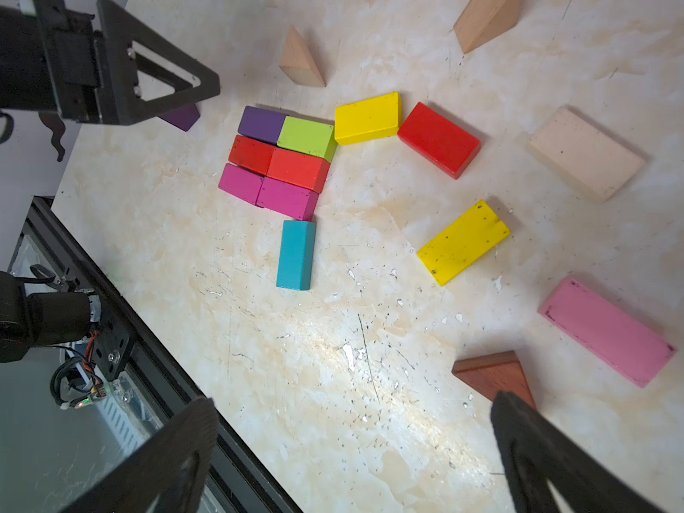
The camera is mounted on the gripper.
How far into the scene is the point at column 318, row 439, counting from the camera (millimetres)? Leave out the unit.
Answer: 265
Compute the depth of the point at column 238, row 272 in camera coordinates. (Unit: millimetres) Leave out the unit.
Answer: 324
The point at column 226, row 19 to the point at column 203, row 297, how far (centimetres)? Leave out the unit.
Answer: 33.3
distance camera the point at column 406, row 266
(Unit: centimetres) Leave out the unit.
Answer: 24.2
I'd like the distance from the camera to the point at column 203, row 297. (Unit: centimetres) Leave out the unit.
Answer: 34.4
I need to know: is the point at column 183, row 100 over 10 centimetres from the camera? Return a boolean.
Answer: true
